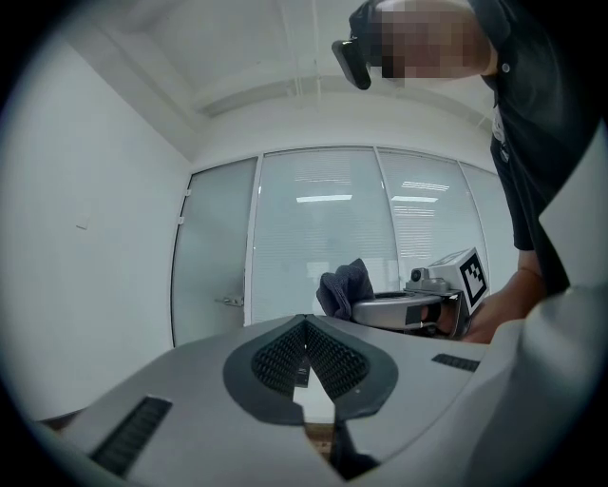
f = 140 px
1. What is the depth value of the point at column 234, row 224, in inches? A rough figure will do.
46 in, roughly.
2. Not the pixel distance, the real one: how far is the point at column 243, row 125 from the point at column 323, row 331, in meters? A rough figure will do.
roughly 2.22 m
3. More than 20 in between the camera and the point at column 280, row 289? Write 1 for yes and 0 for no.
1
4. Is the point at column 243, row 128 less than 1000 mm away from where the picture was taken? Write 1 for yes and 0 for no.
0
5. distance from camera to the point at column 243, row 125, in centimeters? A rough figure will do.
That's 143 cm.
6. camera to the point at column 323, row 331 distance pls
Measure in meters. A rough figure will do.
It's 0.08 m away.
